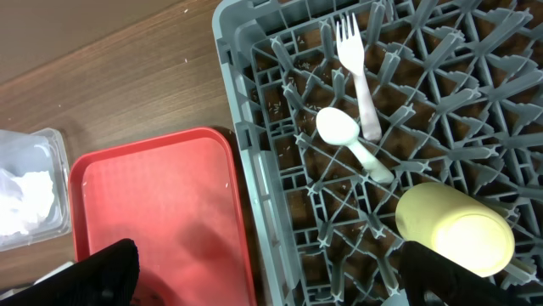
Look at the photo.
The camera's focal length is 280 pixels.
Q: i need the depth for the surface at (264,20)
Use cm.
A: Roughly 33.7 cm.
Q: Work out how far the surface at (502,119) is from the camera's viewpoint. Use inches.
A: The surface at (502,119) sits about 11.6 in away.
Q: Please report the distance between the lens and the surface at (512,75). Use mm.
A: Its depth is about 289 mm.
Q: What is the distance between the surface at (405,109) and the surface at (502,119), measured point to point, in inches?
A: Just about 4.4 in.
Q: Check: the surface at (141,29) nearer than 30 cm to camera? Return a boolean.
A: false
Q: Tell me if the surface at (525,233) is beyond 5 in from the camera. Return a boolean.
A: true
